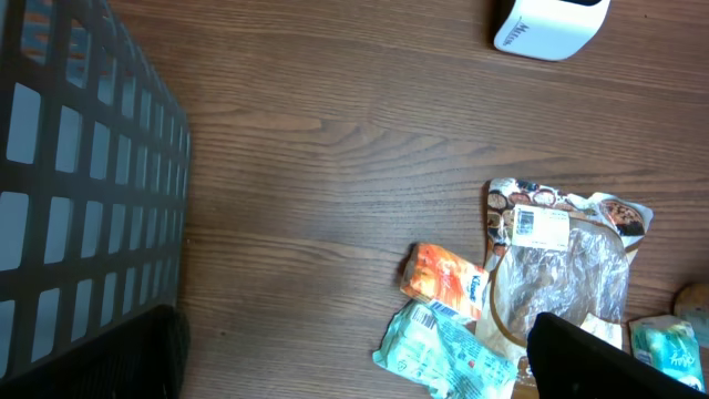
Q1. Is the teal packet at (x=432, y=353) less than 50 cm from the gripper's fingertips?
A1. yes

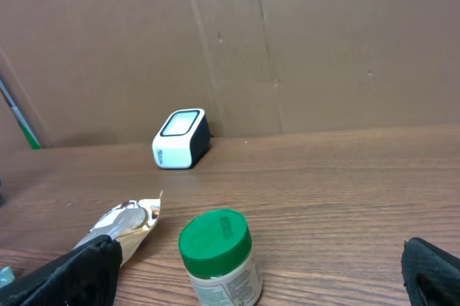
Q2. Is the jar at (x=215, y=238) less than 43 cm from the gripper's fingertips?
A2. yes

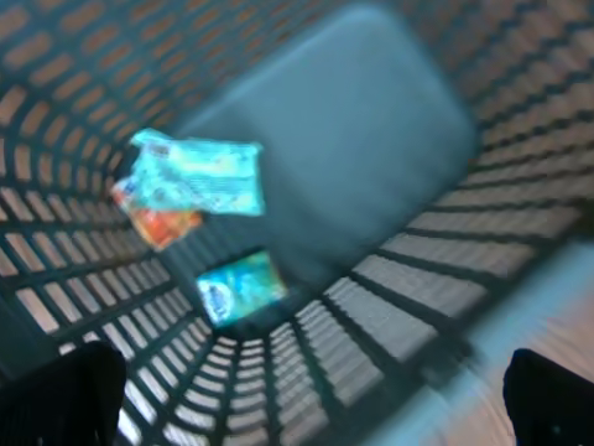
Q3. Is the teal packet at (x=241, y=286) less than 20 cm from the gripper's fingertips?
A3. no

